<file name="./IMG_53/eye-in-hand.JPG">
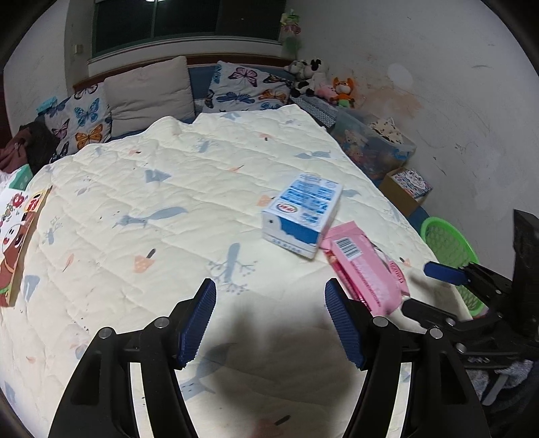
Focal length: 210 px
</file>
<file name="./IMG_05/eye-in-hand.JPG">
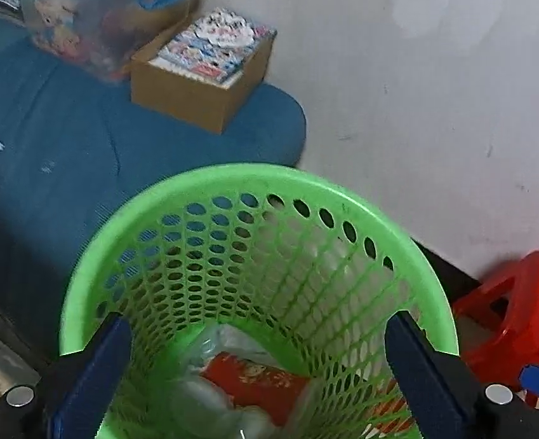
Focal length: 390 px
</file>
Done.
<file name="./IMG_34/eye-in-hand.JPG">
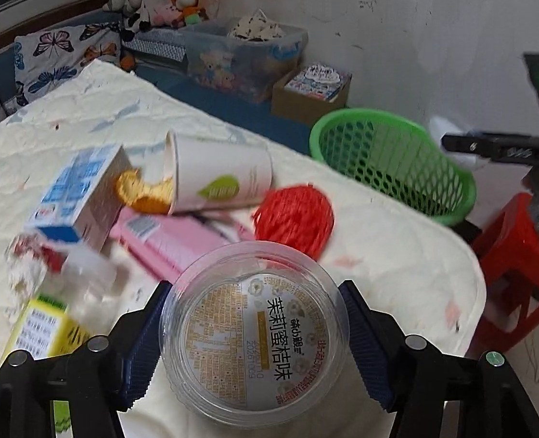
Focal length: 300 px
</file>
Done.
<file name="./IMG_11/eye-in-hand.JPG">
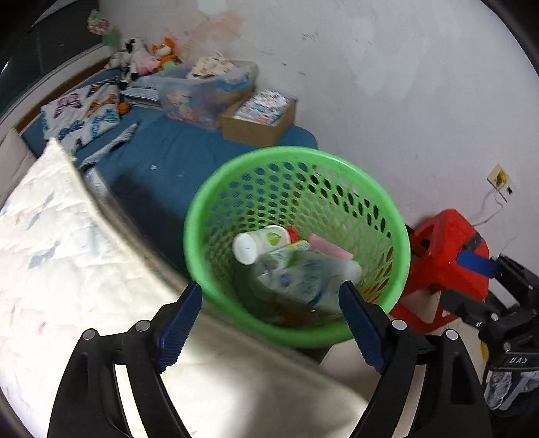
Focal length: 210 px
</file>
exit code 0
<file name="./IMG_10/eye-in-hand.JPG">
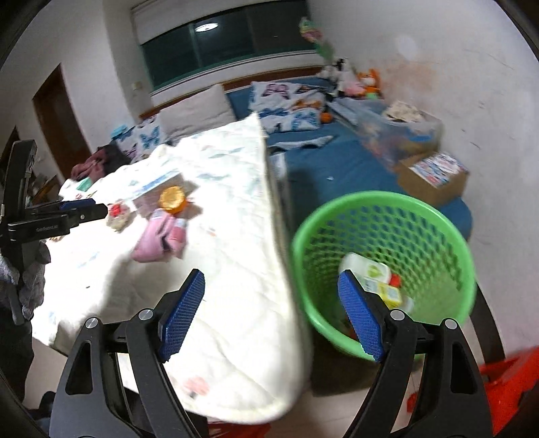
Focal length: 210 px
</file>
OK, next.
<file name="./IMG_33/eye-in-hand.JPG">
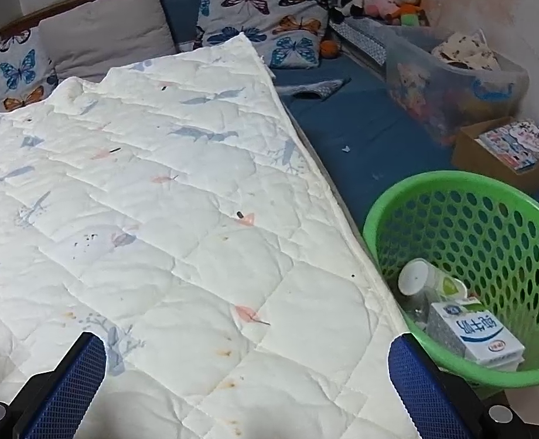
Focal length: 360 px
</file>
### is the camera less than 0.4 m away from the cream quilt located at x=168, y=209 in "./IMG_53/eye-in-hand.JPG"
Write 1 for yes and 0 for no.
1

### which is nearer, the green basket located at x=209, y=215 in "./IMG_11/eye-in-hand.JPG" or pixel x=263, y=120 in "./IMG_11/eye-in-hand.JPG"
The green basket located at x=209, y=215 in "./IMG_11/eye-in-hand.JPG" is closer.

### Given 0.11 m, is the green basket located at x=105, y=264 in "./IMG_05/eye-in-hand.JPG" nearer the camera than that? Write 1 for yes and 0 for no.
0

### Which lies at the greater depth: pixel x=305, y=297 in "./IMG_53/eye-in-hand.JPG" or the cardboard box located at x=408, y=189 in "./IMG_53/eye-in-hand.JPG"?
I'd go with the cardboard box located at x=408, y=189 in "./IMG_53/eye-in-hand.JPG".

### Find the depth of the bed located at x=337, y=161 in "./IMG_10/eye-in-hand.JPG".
That's 0.943 m.

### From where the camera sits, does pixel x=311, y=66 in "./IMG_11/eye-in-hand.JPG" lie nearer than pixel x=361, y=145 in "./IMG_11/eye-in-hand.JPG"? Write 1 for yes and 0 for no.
1

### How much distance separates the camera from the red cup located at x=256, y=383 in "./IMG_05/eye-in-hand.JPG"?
It's about 0.379 m away.

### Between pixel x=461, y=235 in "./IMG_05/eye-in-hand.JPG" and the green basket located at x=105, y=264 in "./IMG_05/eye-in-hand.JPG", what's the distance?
0.886 m

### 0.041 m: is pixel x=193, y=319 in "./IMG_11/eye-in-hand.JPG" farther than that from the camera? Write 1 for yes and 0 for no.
1

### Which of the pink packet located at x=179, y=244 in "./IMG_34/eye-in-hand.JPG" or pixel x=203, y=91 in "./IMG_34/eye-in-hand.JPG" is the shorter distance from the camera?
The pink packet located at x=179, y=244 in "./IMG_34/eye-in-hand.JPG", by the look of it.

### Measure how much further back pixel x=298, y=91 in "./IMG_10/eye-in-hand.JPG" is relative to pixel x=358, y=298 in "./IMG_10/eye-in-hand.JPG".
1.300 m behind.

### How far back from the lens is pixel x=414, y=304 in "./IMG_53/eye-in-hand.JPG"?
Pixel x=414, y=304 in "./IMG_53/eye-in-hand.JPG" sits about 0.131 m away.

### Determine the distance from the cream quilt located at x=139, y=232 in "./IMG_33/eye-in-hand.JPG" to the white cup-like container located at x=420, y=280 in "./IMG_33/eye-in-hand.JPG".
They're about 0.337 m apart.

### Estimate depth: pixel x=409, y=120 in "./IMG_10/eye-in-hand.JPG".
Its depth is about 0.669 m.

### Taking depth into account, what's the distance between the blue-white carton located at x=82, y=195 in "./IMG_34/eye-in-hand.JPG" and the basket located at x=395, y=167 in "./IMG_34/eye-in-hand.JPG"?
Best guess: 0.525 m.

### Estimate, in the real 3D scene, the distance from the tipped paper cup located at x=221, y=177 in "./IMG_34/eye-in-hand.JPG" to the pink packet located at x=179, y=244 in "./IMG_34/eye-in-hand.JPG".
It's about 0.060 m.

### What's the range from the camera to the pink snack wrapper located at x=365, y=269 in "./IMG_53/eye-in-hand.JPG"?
0.208 m or so.

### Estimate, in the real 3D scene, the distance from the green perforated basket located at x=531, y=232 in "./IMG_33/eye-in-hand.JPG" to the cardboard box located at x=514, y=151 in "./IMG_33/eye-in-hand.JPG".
That's roughly 0.546 m.

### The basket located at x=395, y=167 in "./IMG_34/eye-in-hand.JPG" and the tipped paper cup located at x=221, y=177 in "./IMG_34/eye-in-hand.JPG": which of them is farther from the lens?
Looks like the basket.

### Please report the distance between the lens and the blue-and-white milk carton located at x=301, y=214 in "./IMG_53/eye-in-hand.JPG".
The blue-and-white milk carton located at x=301, y=214 in "./IMG_53/eye-in-hand.JPG" sits about 0.210 m away.

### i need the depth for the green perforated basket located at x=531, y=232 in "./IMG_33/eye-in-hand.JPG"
The camera is 0.365 m from the green perforated basket located at x=531, y=232 in "./IMG_33/eye-in-hand.JPG".

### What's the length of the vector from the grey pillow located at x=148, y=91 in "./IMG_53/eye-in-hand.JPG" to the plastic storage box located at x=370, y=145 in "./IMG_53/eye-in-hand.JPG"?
1.355 m or so.

